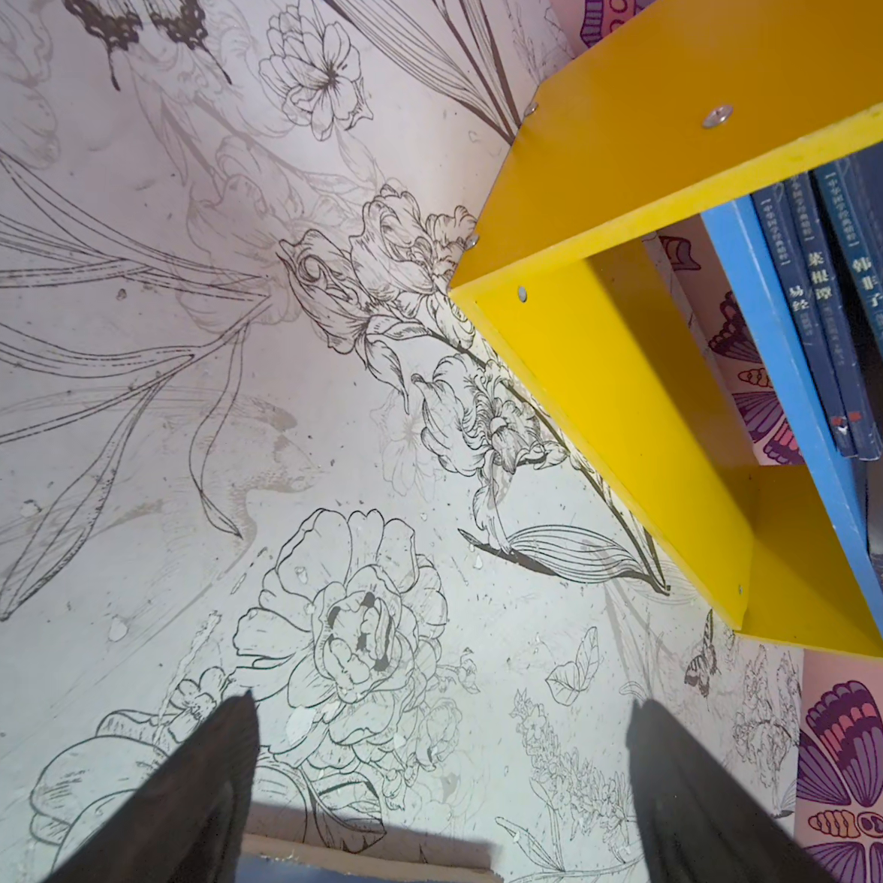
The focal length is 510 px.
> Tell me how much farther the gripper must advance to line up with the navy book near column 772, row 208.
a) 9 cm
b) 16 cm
b
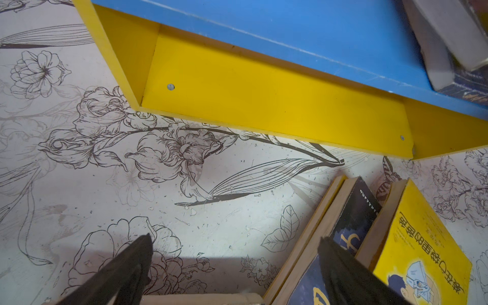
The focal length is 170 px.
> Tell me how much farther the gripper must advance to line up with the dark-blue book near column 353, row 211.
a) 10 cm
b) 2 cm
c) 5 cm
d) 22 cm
a
